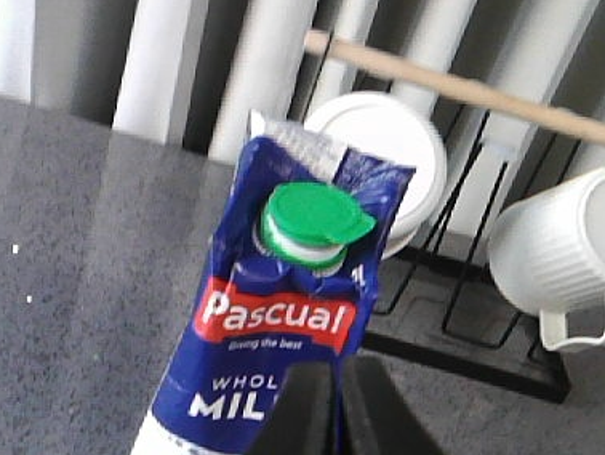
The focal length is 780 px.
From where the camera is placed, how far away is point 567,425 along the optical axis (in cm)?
51.4

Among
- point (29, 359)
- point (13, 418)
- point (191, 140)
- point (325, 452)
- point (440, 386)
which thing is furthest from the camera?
point (191, 140)

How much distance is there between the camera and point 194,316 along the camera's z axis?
0.24 m

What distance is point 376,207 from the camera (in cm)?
26.4

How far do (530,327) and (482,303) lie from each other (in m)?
0.04

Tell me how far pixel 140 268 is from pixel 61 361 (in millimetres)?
99

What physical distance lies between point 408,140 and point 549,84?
22.6cm

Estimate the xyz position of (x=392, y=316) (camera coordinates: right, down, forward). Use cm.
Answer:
(6.3, 6.2, 54.7)

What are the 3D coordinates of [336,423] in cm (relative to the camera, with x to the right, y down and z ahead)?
(0.4, 2.5, 10.0)

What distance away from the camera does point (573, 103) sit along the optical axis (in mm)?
670

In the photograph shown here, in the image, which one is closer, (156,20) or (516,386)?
(516,386)

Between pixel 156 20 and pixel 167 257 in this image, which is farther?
pixel 156 20

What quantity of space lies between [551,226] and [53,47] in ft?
1.36

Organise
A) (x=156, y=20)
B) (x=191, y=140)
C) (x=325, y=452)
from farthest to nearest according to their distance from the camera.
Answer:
(x=191, y=140) > (x=156, y=20) > (x=325, y=452)

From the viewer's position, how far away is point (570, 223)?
435 mm

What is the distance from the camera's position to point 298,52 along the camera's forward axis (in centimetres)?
59.9

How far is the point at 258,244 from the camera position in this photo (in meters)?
0.25

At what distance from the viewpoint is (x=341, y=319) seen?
250 millimetres

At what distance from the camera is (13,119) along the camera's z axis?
634 millimetres

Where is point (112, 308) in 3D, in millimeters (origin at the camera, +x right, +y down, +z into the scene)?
(-112, 48, 477)

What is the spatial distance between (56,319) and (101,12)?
28.6 centimetres

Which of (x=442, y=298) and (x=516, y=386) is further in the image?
(x=442, y=298)

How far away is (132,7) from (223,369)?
1.526 feet
